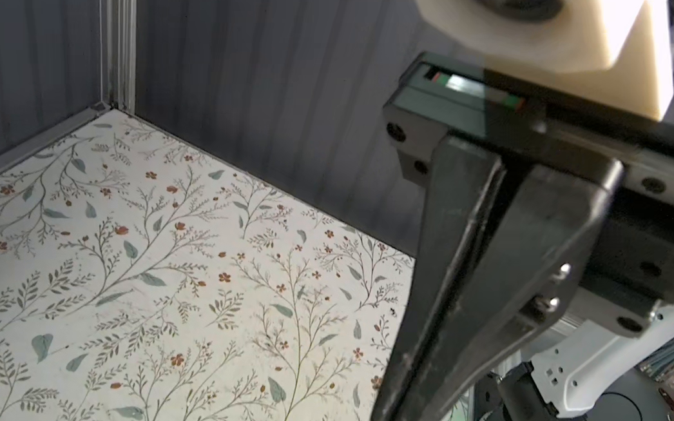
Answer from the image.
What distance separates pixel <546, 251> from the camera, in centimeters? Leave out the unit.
10.4
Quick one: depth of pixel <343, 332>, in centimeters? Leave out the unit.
61.6
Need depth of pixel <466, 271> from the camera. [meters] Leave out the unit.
0.117
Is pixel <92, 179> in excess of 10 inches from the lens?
yes
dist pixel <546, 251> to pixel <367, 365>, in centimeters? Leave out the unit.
52.1
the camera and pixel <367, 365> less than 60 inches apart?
yes
